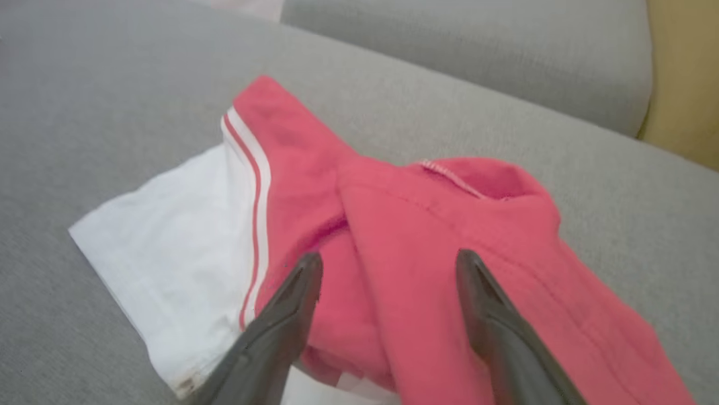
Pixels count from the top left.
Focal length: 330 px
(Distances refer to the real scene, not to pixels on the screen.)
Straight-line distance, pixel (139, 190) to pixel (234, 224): 7 cm.
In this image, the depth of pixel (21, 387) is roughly 15 cm.
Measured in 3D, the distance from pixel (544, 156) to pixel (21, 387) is 35 cm.
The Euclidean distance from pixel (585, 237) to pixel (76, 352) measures 29 cm.
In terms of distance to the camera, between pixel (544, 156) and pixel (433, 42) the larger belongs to pixel (433, 42).
